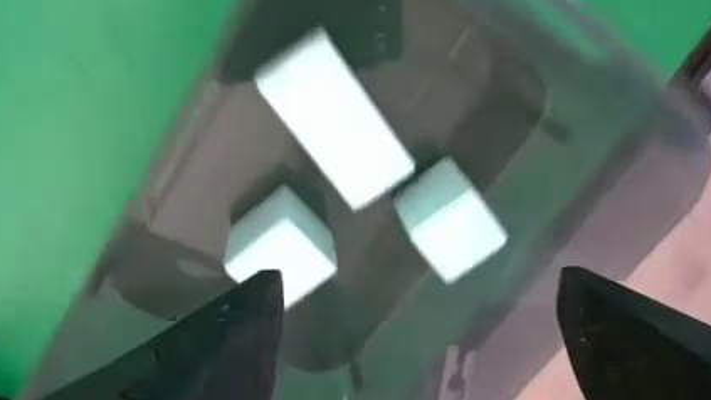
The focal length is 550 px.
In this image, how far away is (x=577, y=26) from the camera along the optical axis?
22.9 cm

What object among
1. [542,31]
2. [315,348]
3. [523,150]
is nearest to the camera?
[542,31]

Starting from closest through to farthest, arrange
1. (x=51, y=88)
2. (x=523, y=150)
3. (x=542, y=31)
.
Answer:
(x=51, y=88), (x=542, y=31), (x=523, y=150)

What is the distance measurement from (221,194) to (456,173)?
0.334 feet

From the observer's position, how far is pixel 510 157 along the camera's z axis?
253 millimetres

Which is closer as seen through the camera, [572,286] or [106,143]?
[572,286]

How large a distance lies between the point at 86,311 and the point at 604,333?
0.756ft

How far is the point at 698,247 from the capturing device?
53.49 inches

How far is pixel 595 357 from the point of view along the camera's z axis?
8.8cm

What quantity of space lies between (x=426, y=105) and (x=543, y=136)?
0.062 metres

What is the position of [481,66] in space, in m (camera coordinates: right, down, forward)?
(0.053, -0.057, 0.229)

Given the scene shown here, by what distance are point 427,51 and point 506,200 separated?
8.6 centimetres

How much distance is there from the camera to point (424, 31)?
0.217m

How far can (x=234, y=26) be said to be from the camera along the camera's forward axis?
0.203 meters

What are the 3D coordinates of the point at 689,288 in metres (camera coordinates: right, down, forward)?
(0.891, 0.235, 1.417)

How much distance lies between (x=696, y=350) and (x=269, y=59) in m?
0.179

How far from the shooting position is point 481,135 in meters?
0.244

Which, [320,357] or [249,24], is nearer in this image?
[249,24]

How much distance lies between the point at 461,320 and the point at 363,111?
144 millimetres

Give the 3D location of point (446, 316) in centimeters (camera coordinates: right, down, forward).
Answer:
(4.9, 6.3, 29.1)

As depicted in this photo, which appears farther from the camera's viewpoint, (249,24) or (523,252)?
(523,252)

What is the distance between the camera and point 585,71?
24.0cm

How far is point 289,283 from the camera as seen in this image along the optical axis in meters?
0.233
